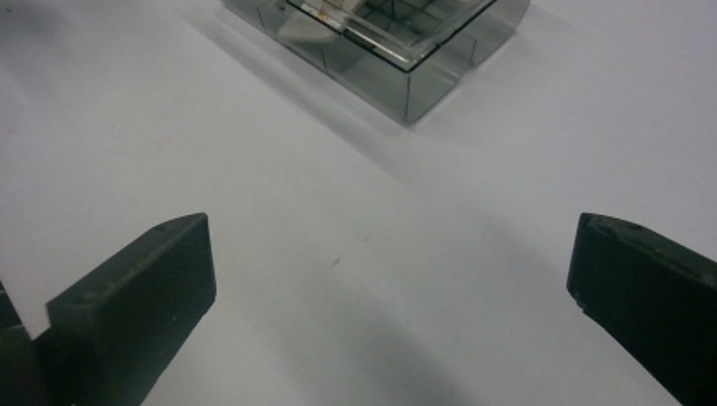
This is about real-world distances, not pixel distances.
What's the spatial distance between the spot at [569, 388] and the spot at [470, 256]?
Somewhere around 6.3 centimetres.
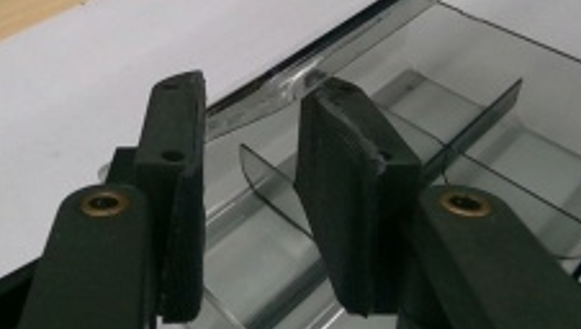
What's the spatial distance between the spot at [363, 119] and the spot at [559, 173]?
Somewhere around 20.1 centimetres.
